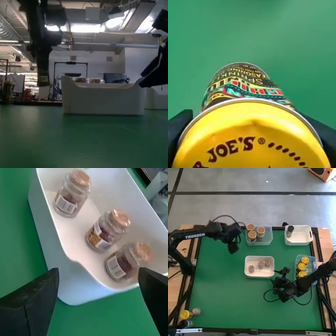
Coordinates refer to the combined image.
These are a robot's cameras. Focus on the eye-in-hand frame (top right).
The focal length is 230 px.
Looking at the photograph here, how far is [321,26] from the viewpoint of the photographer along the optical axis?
0.24 metres

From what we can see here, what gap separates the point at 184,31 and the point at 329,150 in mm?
213

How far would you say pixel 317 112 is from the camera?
24.2cm

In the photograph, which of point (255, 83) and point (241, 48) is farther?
point (241, 48)

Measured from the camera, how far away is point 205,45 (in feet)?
0.80

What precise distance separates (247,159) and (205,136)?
0.53 inches

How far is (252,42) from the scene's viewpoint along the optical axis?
0.794 ft

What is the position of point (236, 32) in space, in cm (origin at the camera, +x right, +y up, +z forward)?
(-1.7, 5.5, 24.2)

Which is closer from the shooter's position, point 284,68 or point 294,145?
point 294,145

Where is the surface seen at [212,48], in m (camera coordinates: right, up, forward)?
(-0.044, 0.039, 0.245)

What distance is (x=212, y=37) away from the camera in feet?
0.80

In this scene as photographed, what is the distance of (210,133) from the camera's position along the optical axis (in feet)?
0.20

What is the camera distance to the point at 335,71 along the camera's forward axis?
239mm

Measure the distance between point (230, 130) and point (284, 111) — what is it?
0.059ft

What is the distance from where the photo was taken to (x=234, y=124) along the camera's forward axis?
0.06 m

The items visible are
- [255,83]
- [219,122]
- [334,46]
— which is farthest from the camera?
[334,46]

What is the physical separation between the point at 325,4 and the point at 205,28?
12.6 centimetres
